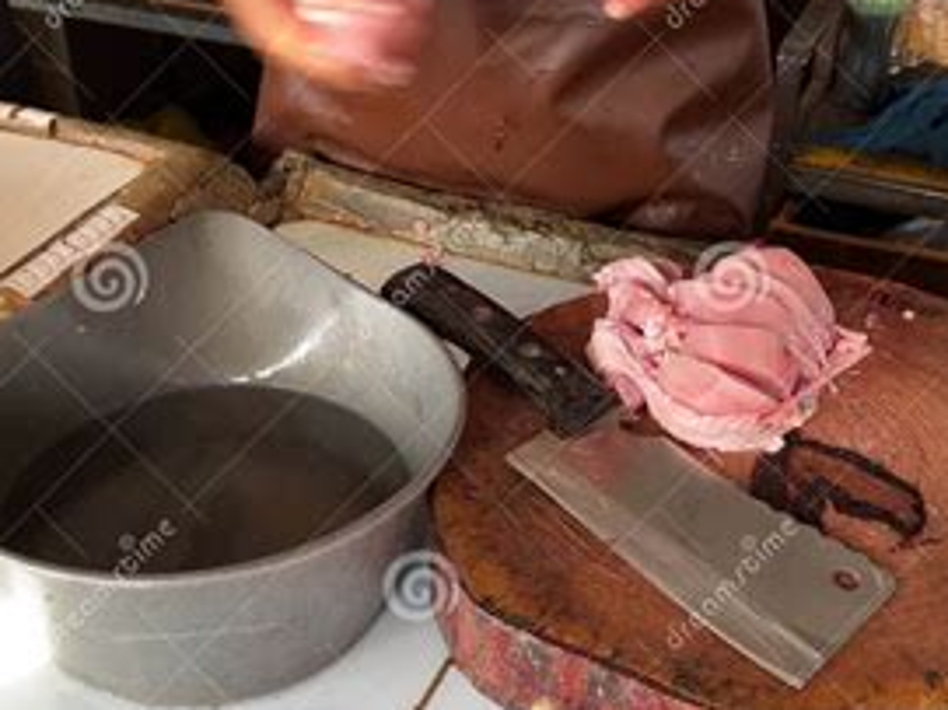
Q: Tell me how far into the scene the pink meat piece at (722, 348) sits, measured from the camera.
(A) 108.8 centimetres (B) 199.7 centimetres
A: A
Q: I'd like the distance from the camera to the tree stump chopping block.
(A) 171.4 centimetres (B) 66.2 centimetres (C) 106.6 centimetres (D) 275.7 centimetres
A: C
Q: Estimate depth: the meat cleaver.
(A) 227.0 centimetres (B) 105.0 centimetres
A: B
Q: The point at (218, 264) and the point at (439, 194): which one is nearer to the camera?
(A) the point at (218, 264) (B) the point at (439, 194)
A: A
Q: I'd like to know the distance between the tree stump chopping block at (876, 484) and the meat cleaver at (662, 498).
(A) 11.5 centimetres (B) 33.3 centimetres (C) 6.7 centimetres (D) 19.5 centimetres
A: A
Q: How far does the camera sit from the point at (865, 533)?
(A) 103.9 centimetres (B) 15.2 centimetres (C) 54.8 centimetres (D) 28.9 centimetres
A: A
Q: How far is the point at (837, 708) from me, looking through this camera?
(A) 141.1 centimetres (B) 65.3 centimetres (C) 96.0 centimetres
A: C
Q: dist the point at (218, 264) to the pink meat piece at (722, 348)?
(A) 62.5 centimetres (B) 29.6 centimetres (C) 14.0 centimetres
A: B
